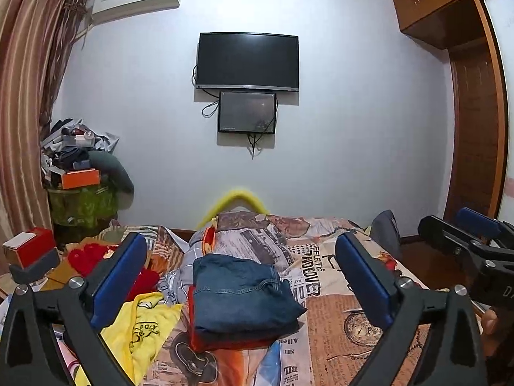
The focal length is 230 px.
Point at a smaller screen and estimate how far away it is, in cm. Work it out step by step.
Location: (247, 113)
Opposite edges: (218, 111), (276, 114)
Span in pixels = √((276 − 218)² + (114 − 111)²) = 58 px
Actual span ≈ 40.7 cm
Distance = focal length × actual span ÷ span in pixels = 230 × 40.7 ÷ 58 = 161.4 cm
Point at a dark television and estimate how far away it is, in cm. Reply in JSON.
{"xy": [247, 61], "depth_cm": 149.7}
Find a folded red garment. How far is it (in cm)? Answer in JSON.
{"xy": [225, 343], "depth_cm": 38.8}
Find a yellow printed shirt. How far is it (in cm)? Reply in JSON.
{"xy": [144, 324], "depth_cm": 39.6}
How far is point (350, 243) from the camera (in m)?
0.102
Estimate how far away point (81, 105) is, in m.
1.610
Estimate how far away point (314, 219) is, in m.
1.019
